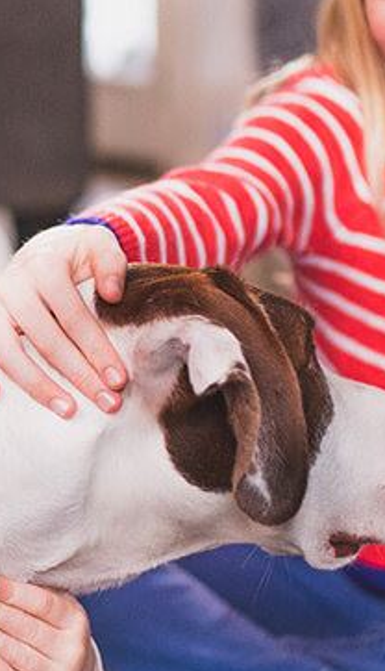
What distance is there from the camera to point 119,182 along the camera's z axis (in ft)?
19.8

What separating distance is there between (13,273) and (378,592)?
69 cm

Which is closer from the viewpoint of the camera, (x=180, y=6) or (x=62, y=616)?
(x=62, y=616)

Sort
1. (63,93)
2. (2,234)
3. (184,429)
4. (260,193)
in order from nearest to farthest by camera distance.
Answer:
(184,429), (260,193), (63,93), (2,234)

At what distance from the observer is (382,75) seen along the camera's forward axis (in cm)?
204

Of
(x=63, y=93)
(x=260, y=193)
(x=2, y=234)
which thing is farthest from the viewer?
(x=2, y=234)

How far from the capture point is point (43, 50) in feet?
14.5

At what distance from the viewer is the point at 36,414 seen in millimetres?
1328

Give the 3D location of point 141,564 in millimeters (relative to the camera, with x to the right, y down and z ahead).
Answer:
(-40, 181, 1435)

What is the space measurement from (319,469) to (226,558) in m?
0.61

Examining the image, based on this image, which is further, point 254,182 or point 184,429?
point 254,182

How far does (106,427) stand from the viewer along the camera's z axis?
1.33 m

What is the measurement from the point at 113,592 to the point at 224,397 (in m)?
0.69

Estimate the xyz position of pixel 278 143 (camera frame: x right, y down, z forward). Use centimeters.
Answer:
(9, -21, 198)

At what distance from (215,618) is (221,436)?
0.65m

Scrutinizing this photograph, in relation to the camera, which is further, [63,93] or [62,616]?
[63,93]

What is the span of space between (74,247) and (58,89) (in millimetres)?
3038

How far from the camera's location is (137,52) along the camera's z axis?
21.5ft

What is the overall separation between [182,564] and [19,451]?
73 cm

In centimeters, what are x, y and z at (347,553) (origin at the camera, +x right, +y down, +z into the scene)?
(13, 18, 150)

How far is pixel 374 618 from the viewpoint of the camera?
1.95m

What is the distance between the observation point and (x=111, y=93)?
6461mm

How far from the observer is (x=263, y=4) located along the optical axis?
5.43 meters
